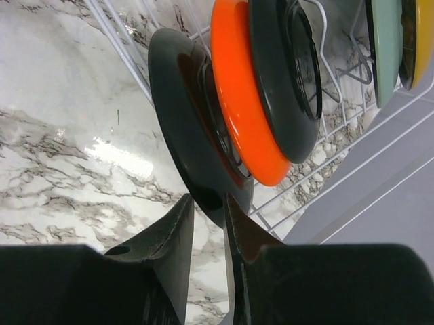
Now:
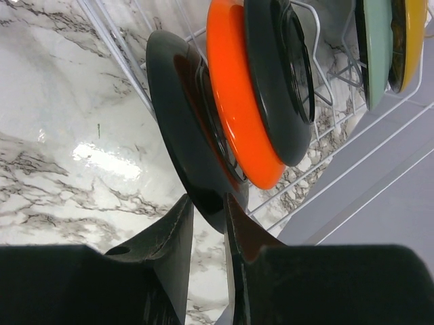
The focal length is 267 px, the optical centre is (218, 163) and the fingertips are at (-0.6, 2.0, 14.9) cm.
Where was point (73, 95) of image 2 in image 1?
[95, 81]
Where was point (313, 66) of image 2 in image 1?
[321, 63]
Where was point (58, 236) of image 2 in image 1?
[77, 219]
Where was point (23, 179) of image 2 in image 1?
[46, 162]
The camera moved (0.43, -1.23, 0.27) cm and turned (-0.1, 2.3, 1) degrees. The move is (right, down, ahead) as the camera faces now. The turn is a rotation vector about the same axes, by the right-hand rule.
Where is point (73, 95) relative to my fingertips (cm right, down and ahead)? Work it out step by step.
Same point in image 1: (95, 81)
Lens distortion: small
With the camera's turn undone = (95, 81) rotated by (0.1, -2.3, -1) degrees = (80, 81)
Parallax in y = 81 - 95 = -14 px
Pixels from centre = 81 - 163 = -82 px
Depth = (focal length · move down - pixels from centre · move ahead) / parallax = (267 · (-1.23) - (-82) · 0.27) / (-14) = (-328.41 - (-22.14)) / (-14) = -306.27 / (-14) = 21.9 cm
Right of the camera ≈ -12.1 cm
Down from the camera ≈ -5.7 cm
From the fingertips = (right, down, depth) - fingertips = (-12.1, -5.7, 21.9) - (-0.6, 2.0, 14.9) = (-11.5, -7.7, 7.0) cm
If I closed now, would that point be between the fingertips? no
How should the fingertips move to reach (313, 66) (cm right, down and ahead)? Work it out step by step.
Same point in image 1: (321, 63)
Lens distortion: small
With the camera's turn undone = (321, 63) rotated by (0.1, -2.3, -1) degrees = (307, 62)
Parallax in x = 307 - 313 = -6 px, too small to triangulate
Depth by eye ≈ 30.5 cm
Right of the camera = (x - centre x) · depth / focal length = (313 - 218) · 30.5 / 267 = 10.9 cm
Down from the camera = (y - centre y) · depth / focal length = (66 - 163) · 30.5 / 267 = -11.1 cm
From the fingertips = (right, down, depth) - fingertips = (10.9, -11.1, 30.5) - (-0.6, 2.0, 14.9) = (11.5, -13.1, 15.6) cm
If I closed now, would that point be between the fingertips? no
